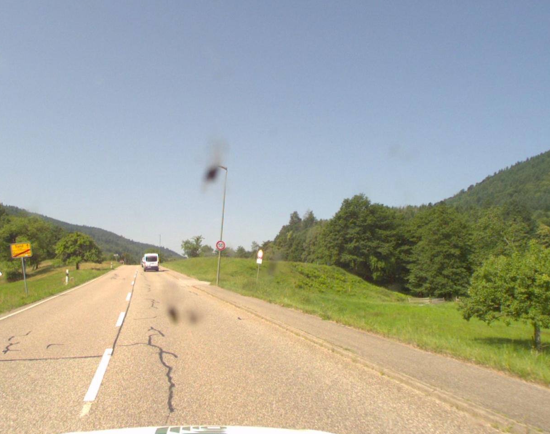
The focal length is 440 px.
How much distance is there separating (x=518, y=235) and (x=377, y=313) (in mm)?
32124

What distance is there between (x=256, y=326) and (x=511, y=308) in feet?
52.8

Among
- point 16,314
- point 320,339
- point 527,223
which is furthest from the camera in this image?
point 527,223

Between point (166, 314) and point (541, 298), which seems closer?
point (166, 314)

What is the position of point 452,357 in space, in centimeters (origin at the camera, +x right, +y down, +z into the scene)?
(261, 214, 726)

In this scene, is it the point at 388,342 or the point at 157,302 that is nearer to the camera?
the point at 388,342

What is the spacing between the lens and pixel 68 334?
874 cm

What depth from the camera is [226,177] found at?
94.3ft

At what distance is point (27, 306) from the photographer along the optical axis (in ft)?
47.9

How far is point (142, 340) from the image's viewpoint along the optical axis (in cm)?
814

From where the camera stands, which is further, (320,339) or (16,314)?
(16,314)

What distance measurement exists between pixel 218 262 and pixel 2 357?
51451 millimetres

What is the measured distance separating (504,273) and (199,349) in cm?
1976

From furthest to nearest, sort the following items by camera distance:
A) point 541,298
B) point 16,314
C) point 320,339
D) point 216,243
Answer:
1. point 216,243
2. point 541,298
3. point 16,314
4. point 320,339

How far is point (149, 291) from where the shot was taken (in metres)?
21.9

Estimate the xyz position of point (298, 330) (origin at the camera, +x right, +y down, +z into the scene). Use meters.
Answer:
(0.41, 2.33, 9.26)

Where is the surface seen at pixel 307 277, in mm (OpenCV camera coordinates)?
(4381, 9140, 69436)

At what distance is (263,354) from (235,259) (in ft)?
182

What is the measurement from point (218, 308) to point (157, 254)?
45275 mm

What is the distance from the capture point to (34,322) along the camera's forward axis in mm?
10614

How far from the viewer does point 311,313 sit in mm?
12716

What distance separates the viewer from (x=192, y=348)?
739cm

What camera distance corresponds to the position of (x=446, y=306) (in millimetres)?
57976
